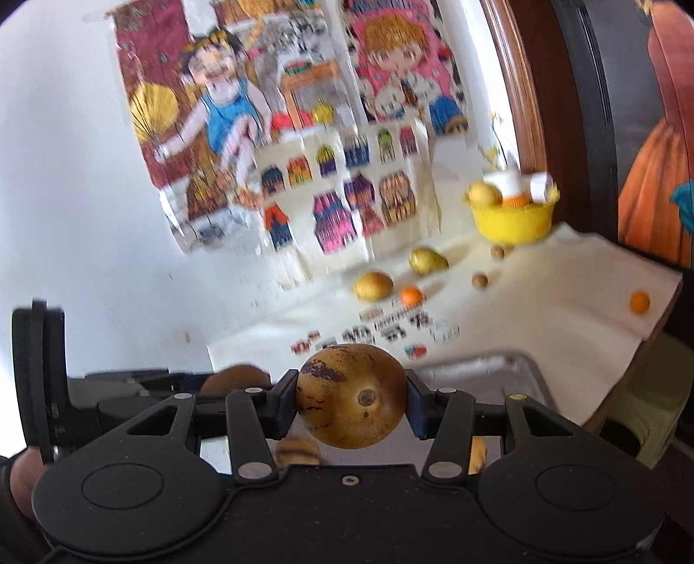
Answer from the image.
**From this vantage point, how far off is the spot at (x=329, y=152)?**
0.54 meters

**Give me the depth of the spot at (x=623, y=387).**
0.26 meters

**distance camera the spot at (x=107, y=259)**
0.45 meters

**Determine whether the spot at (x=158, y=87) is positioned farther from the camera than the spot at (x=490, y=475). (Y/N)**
Y

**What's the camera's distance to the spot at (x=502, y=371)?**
0.34 meters

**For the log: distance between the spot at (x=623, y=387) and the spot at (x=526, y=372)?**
0.13 meters

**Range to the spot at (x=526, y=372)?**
0.32 meters

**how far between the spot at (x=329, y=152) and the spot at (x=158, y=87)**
0.33 meters

